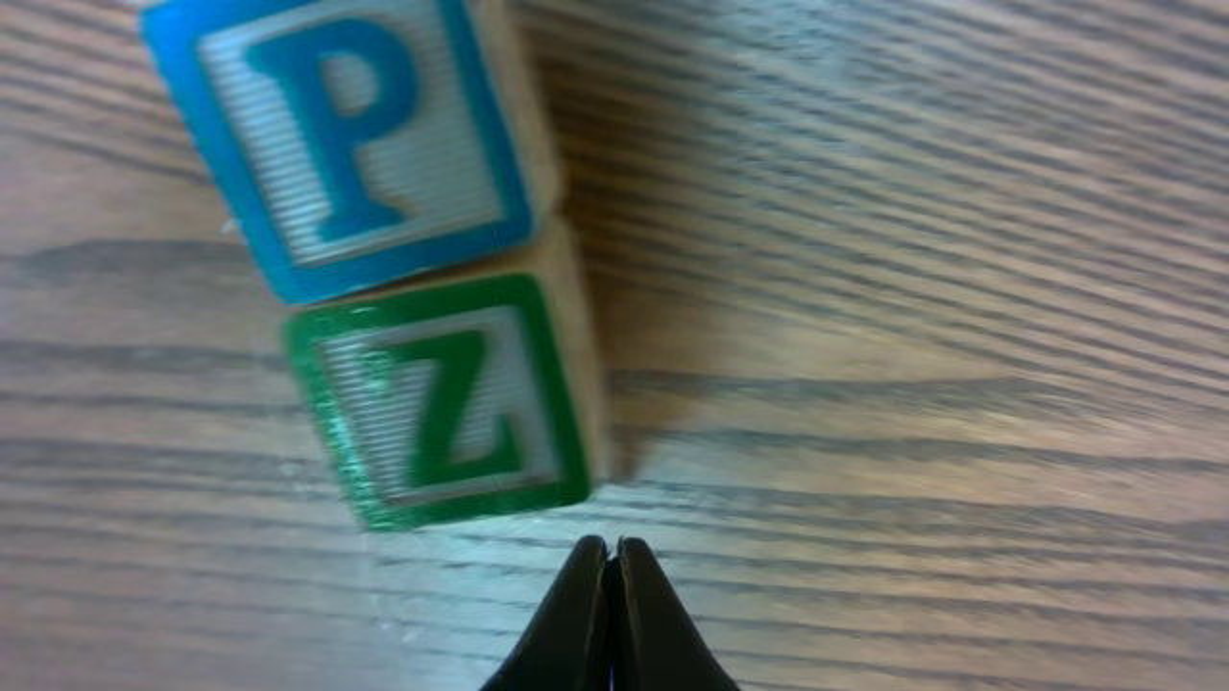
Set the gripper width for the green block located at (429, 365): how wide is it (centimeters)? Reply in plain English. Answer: The width of the green block located at (429, 365) is 3.0 cm.
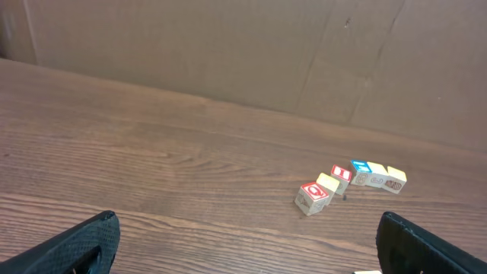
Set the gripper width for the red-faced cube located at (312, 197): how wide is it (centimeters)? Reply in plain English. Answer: The width of the red-faced cube located at (312, 197) is 4.2 cm.
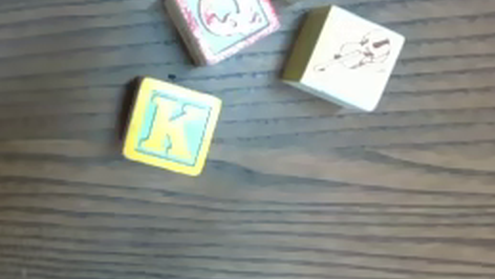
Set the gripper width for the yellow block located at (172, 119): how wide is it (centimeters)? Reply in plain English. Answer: The width of the yellow block located at (172, 119) is 2.9 cm.
